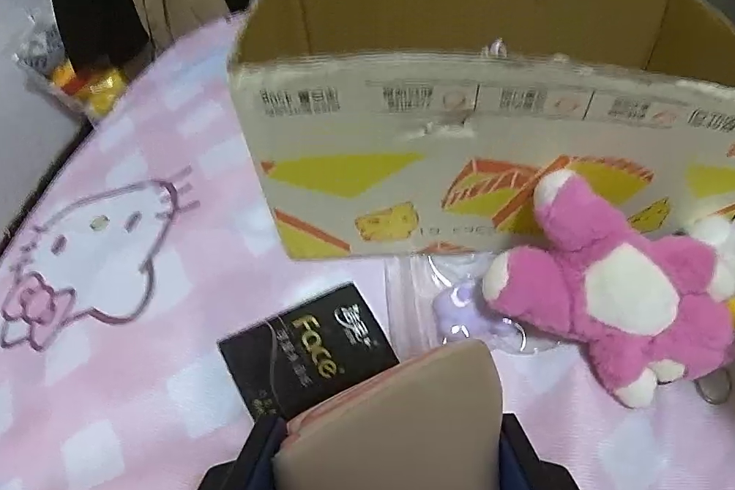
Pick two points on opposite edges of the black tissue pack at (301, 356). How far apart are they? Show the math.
Physical size ~ 6.2 cm
Opposite edges: (237, 388), (374, 320)
Size in pixels = sqrt((374 - 237)**2 + (388 - 320)**2) = 153 px
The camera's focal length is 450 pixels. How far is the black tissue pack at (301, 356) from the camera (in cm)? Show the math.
Depth = focal length * physical size / size in pixels = 450 * 6.2 / 153 = 18.2 cm
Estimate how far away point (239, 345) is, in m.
0.17
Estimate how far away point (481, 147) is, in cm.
15.4
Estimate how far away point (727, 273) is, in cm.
15.1
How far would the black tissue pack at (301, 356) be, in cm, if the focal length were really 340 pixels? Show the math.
Depth = focal length * physical size / size in pixels = 340 * 6.2 / 153 = 13.8 cm
